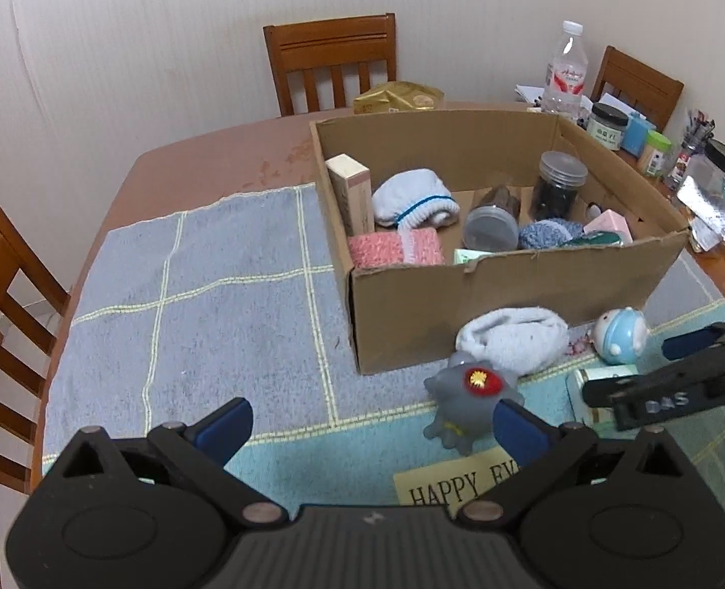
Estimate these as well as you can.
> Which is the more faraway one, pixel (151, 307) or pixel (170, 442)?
Pixel (151, 307)
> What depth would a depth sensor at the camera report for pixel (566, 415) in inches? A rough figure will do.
Around 9 in
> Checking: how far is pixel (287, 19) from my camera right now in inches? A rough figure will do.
Around 34 in
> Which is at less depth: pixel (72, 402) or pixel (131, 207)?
Pixel (72, 402)
